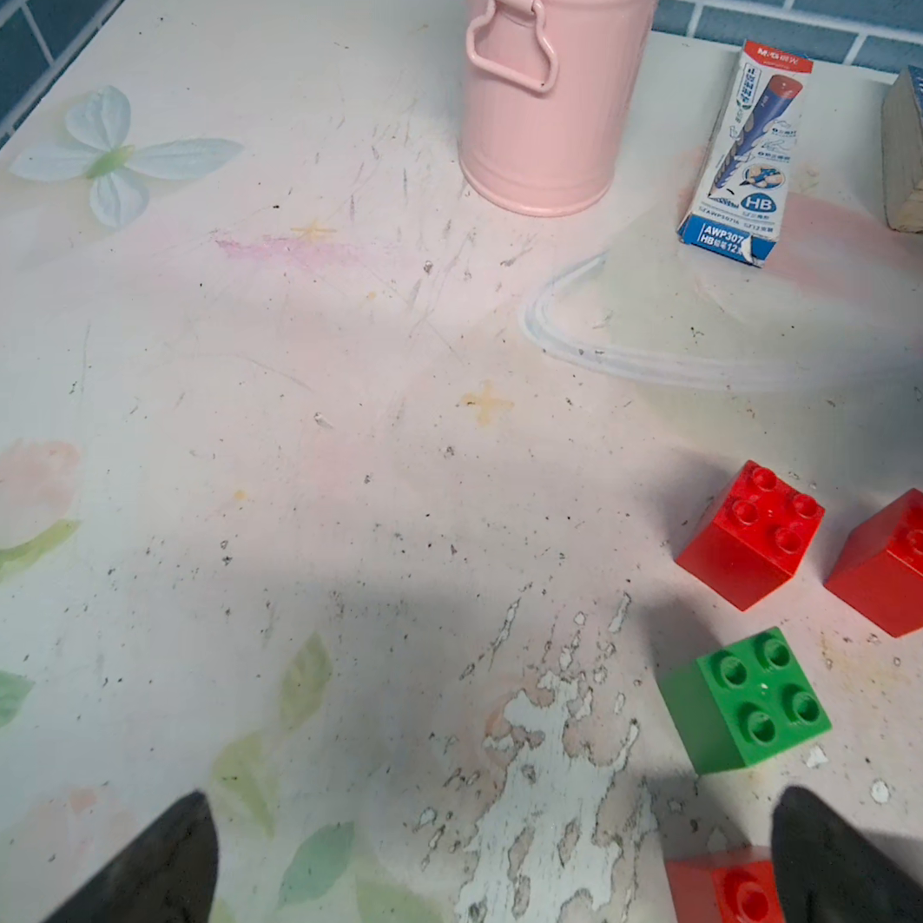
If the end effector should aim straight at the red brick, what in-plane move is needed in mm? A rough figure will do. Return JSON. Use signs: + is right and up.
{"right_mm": 63, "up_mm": -82}

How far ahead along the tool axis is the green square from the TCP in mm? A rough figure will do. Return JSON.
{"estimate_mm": 70}

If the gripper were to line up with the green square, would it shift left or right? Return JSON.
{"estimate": "right"}

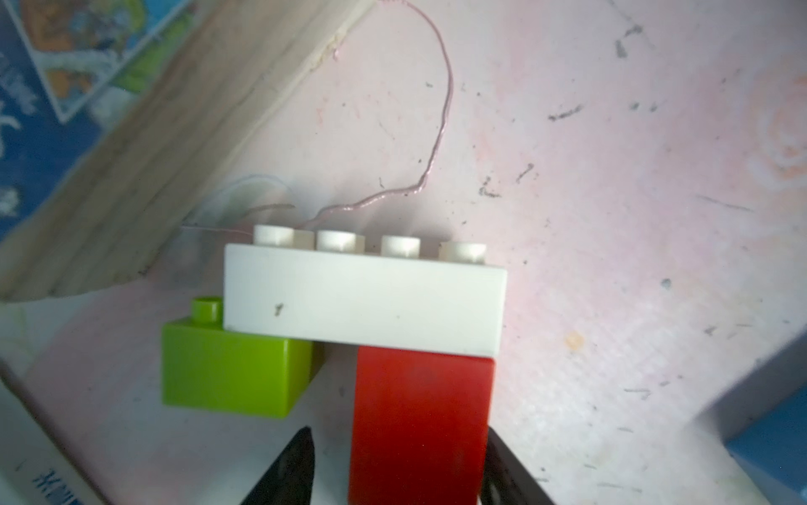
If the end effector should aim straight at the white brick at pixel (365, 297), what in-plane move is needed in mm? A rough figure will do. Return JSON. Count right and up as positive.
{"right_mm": -7, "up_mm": 53}

